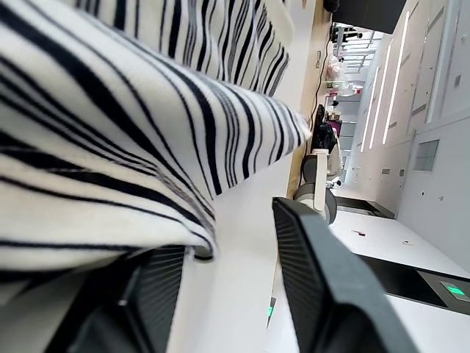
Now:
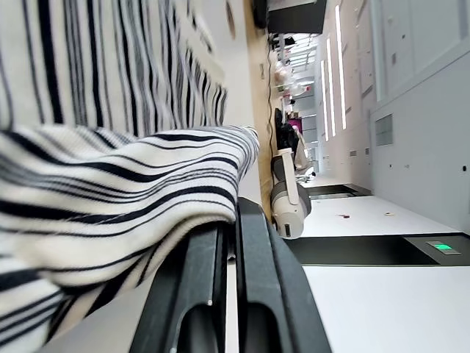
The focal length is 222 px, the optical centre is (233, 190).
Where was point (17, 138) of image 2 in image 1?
moved
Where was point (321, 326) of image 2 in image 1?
on the gripper
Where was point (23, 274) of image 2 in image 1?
on the gripper
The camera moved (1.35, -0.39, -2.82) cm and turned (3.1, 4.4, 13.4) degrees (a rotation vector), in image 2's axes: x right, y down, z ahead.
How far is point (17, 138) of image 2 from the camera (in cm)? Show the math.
Same point in image 1: it moved, so can't triangulate
Estimated depth ~ 6.5 cm
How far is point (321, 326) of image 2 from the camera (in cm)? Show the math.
Same point in image 1: it moves with the camera, so can't triangulate
Estimated depth ~ 5.2 cm
